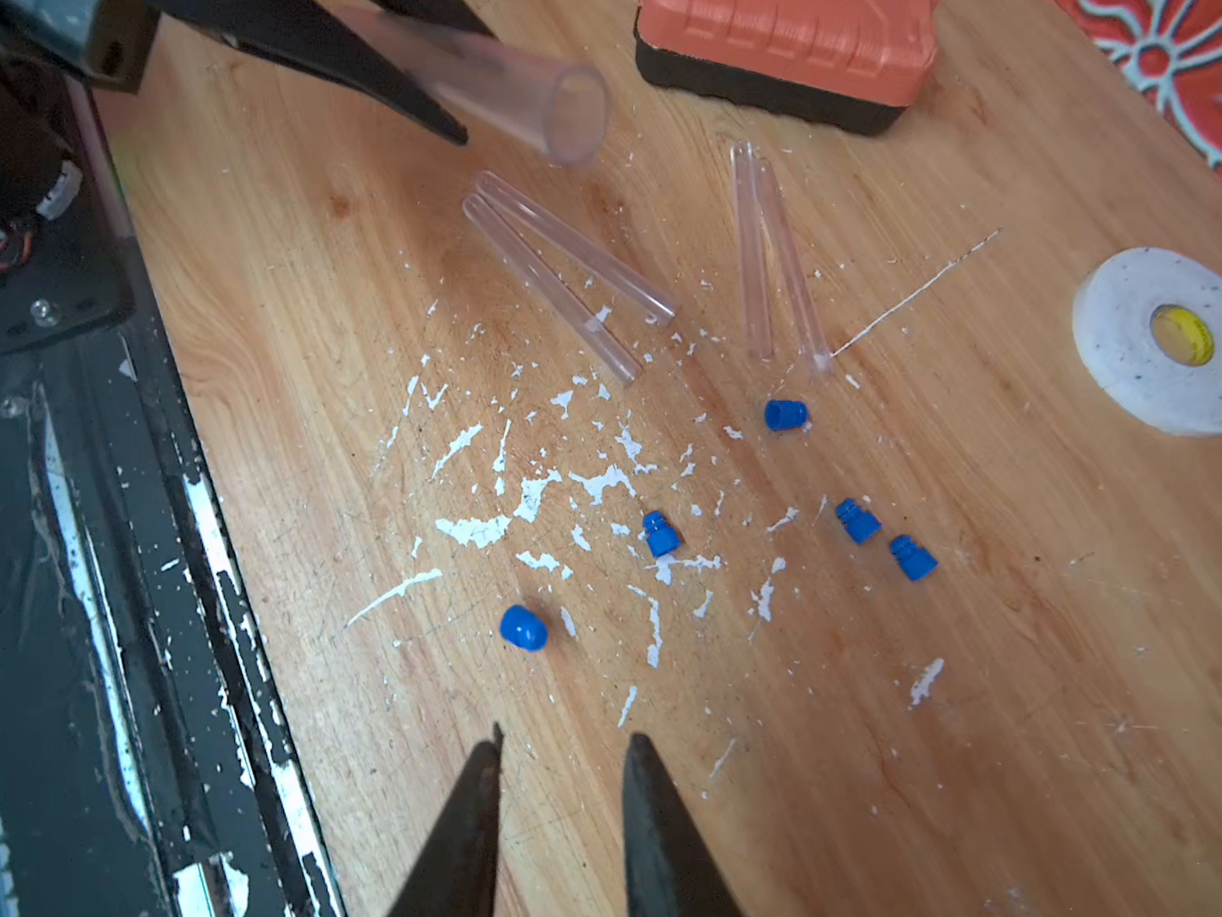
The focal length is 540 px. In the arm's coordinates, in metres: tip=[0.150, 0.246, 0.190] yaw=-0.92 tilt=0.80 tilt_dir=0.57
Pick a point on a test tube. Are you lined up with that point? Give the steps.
Test tube: pixel (513, 248)
Going straight down, the gripper lands at: (537, 697)
Gap right in the picture ≈ -0.020 m
Gap up in the picture ≈ 0.241 m
Picture right, in the arm's axes = (cos(yaw), sin(yaw)) = (cos(-0.92), sin(-0.92)) = (0.606, -0.796)
Picture up, in the arm's axes = (-sin(yaw), cos(yaw)) = (0.796, 0.606)
Move = gap right × picture right + gap up × picture up = -0.020 × (0.606, -0.796) + 0.241 × (0.796, 0.606) = (0.180, 0.162) m
Target = tip + move = (0.150, 0.246) + (0.180, 0.162) = (0.330, 0.408) m
Distance to move = √(0.180² + 0.162²) = 0.242 m
Lined up (within 0.02 m)? 0.242 ≥ 0.02, so no
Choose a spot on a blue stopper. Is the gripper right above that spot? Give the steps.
Blue stopper: pixel (524, 629)
Going straight down, the gripper lands at: (537, 697)
Gap right in the picture ≈ -0.007 m
Gap up in the picture ≈ 0.030 m
Picture right, in the arm's axes = (cos(yaw), sin(yaw)) = (cos(-0.92), sin(-0.92)) = (0.606, -0.796)
Picture up, in the arm's axes = (-sin(yaw), cos(yaw)) = (0.796, 0.606)
Move = gap right × picture right + gap up × picture up = -0.007 × (0.606, -0.796) + 0.030 × (0.796, 0.606) = (0.020, 0.024) m
Target = tip + move = (0.150, 0.246) + (0.020, 0.024) = (0.170, 0.270) m
Distance to move = √(0.020² + 0.024²) = 0.031 m
Lined up (within 0.02 m)? 0.031 ≥ 0.02, so no
